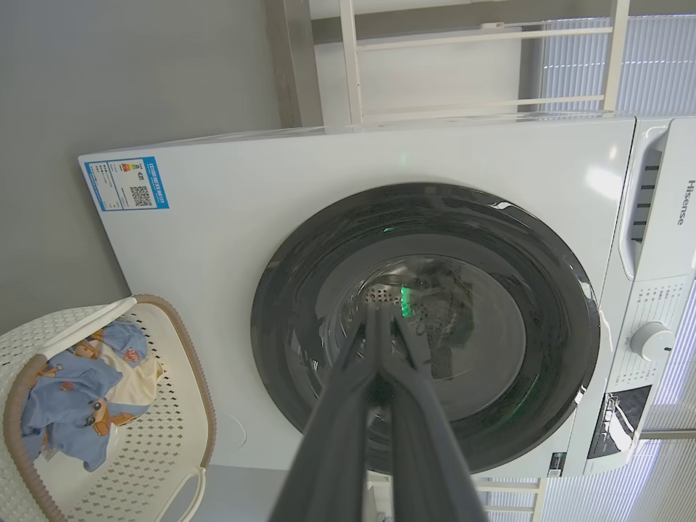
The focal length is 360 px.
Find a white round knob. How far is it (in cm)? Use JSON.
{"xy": [654, 339], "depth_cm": 45.8}
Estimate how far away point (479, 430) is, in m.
0.530
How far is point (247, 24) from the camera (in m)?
0.817
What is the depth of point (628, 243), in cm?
41.9
